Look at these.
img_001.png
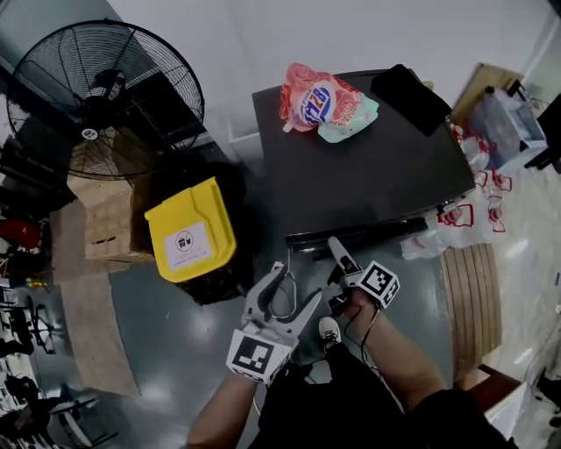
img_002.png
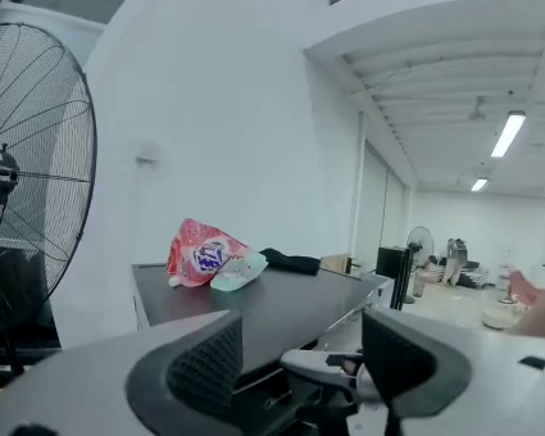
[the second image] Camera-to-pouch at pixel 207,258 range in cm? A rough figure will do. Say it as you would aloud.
forty-six centimetres
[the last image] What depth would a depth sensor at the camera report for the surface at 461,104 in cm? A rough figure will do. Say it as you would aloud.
one hundred forty-four centimetres
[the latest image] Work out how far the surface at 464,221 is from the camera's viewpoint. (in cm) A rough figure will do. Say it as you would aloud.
three hundred twenty-eight centimetres
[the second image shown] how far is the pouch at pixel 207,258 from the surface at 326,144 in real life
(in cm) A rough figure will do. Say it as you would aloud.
one hundred fifty-five centimetres
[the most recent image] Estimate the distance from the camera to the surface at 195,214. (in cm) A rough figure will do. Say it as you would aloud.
ninety-five centimetres
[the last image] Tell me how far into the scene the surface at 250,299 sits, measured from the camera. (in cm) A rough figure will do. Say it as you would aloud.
forty-three centimetres
